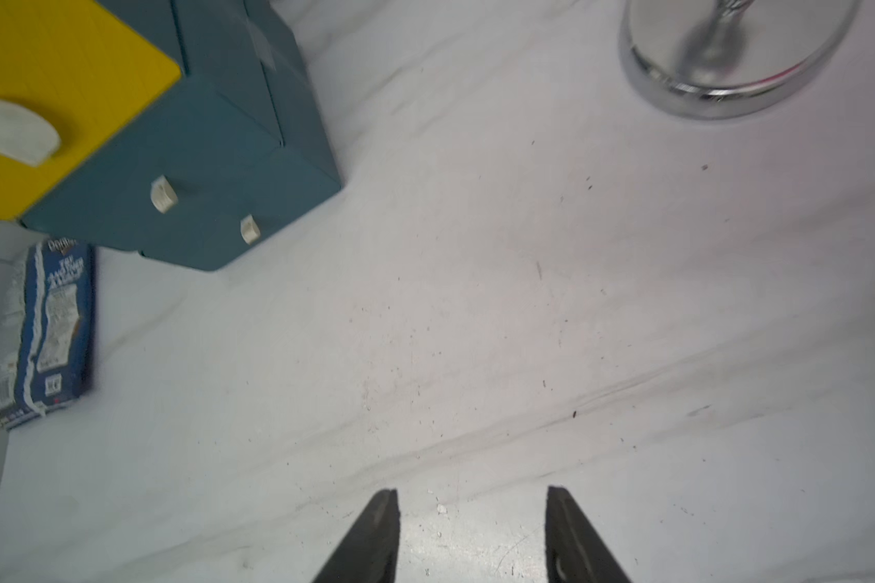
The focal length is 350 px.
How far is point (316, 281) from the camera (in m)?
0.35
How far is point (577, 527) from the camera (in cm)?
7.7
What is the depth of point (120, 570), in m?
0.38
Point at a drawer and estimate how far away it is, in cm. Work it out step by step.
Pixel: (193, 140)
Edges: (113, 139), (181, 219)
Size in the image = sqrt((181 - 113)^2 + (219 - 139)^2) = 105 px
True size: about 7.8 cm
Depth = focal length * true size / size in the image = 350 * 7.8 / 105 = 26.0 cm
